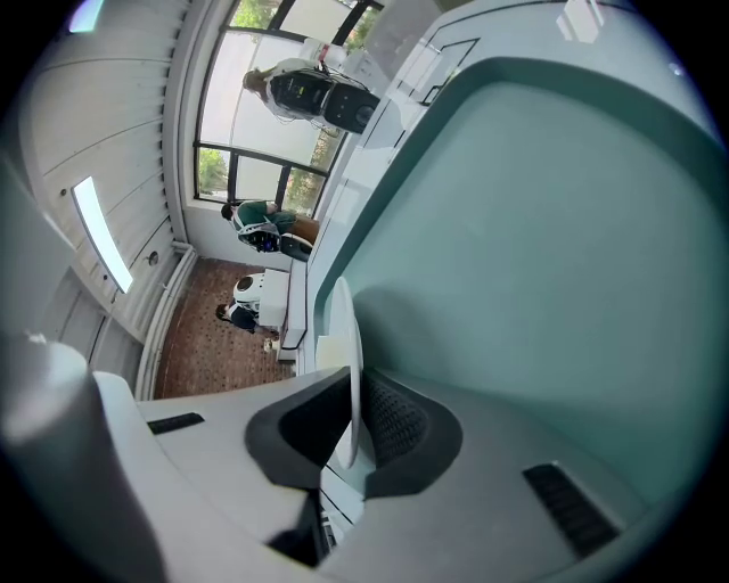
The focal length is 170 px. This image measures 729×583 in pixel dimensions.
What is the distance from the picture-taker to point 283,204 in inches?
106.03

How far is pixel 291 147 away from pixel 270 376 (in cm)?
347.1

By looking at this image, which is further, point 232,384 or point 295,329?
point 232,384

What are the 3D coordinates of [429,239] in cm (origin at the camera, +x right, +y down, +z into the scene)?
(4.4, -3.1, 10.5)

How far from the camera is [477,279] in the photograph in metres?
0.075

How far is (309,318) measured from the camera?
393 mm

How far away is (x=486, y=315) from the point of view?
0.226 ft

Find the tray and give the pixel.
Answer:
(547,229)

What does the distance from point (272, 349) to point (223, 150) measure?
3.090m

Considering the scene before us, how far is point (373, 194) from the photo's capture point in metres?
0.146

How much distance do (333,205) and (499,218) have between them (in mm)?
338

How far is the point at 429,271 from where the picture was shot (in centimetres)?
10.3

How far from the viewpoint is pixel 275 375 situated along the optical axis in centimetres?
238.0

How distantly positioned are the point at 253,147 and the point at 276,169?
48.2cm

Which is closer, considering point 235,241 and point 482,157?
point 482,157

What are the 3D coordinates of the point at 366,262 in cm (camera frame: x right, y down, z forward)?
(0.4, -2.6, 17.7)

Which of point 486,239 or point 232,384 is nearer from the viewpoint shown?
point 486,239

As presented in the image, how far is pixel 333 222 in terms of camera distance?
32.5cm
